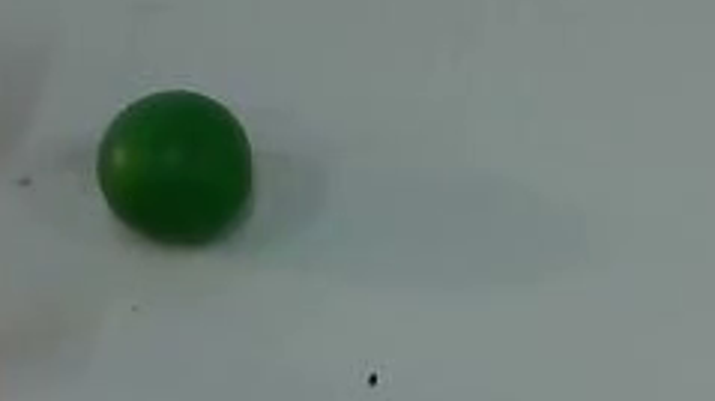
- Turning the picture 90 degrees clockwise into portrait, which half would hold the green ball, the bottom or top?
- Top.
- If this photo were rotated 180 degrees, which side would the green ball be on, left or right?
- Right.
